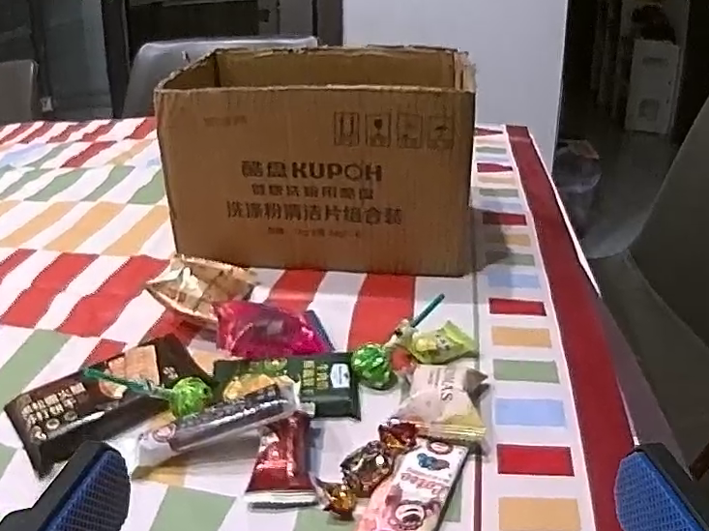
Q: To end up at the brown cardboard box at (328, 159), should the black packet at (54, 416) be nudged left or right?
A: right
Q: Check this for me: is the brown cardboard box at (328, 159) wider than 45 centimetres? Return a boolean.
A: false
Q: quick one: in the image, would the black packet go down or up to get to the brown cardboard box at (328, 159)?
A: up
